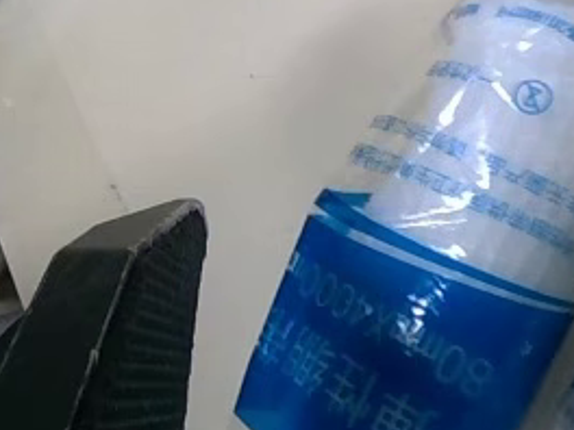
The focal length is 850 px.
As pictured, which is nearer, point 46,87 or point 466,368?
point 466,368

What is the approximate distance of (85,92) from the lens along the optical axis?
0.583 ft

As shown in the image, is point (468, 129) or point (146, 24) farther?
point (146, 24)

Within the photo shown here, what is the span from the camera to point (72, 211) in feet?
0.560

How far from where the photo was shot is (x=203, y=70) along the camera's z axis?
16.4 cm

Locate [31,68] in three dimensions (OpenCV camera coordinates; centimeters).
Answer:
(-5.6, -3.2, 18.7)

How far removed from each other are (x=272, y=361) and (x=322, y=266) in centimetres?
1.5

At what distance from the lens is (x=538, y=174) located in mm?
105

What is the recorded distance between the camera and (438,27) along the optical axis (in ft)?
0.465

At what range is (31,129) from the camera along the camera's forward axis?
0.182 m

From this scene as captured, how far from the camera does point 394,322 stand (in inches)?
4.19

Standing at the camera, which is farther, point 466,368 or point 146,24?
point 146,24

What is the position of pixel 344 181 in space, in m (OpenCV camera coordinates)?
(0.008, -0.005, 0.118)

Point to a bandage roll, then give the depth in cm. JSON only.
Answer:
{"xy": [488, 294], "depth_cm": 10.4}

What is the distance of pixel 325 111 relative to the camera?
14.8 cm

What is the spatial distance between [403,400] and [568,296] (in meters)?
0.025

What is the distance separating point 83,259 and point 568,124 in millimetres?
62

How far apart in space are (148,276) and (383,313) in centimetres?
3.1
